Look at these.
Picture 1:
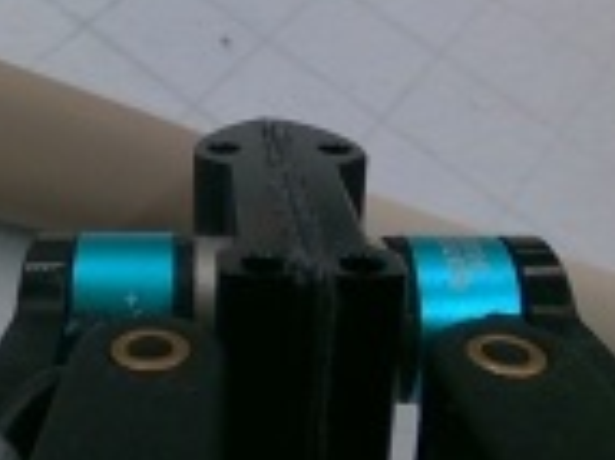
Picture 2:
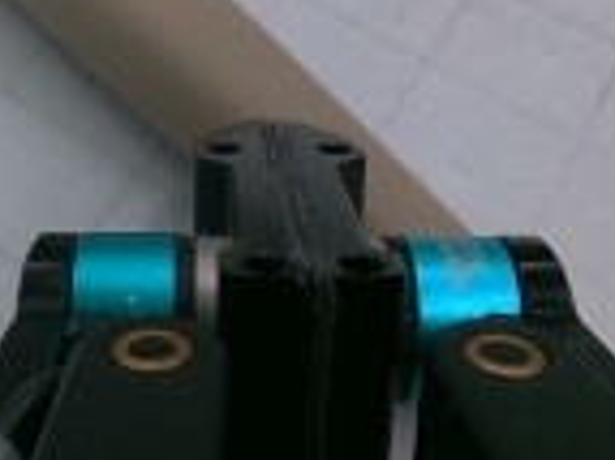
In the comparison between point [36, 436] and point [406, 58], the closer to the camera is point [36, 436].
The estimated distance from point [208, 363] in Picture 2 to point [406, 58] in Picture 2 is 8.4 cm.
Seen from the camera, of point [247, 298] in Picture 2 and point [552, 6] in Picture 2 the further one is point [552, 6] in Picture 2.
